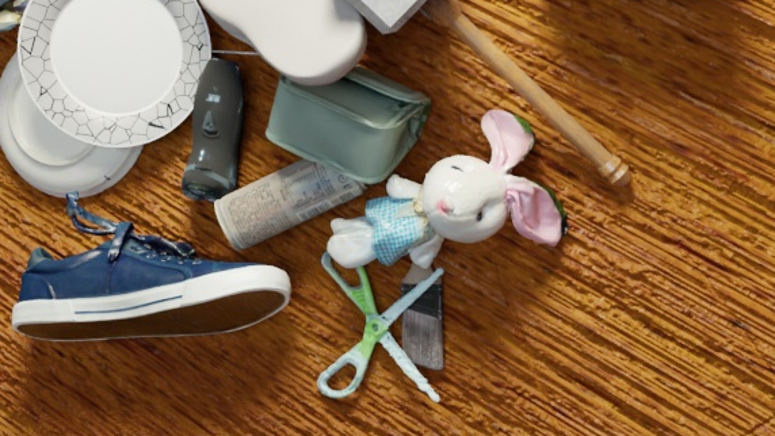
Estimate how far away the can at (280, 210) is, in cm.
115.4
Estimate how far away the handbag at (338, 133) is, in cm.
111.8
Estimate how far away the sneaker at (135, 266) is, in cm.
120.7
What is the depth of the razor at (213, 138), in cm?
118.6
